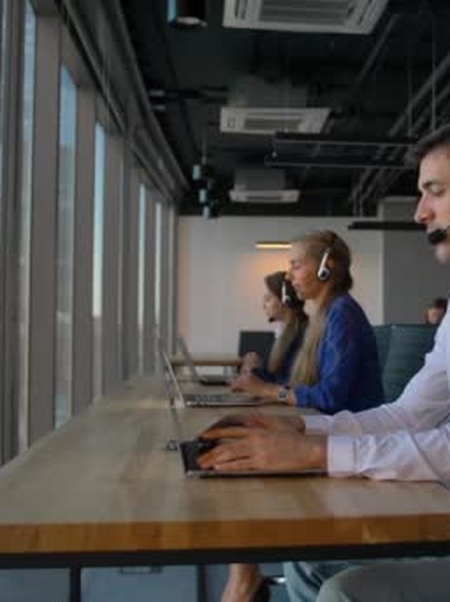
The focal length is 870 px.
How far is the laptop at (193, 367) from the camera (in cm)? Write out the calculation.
Edge pixels: (176, 342), (227, 384)
Physical size ≈ 26.6 cm
Apparent size = √((227 - 176)² + (384 - 342)²) = 66 px
Distance = focal length × physical size / apparent size = 870 × 26.6 / 66 = 350.6 cm
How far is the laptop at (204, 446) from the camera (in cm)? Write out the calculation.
Edge pixels: (183, 471), (324, 471)
Physical size ≈ 20.6 cm
Apparent size = 324 - 183 = 141 px
Distance = focal length × physical size / apparent size = 870 × 20.6 / 141 = 127.1 cm
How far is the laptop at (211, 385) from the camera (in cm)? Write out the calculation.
Edge pixels: (171, 401), (264, 401)
Physical size ≈ 27.4 cm
Apparent size = 264 - 171 = 93 px
Distance = focal length × physical size / apparent size = 870 × 27.4 / 93 = 256.3 cm
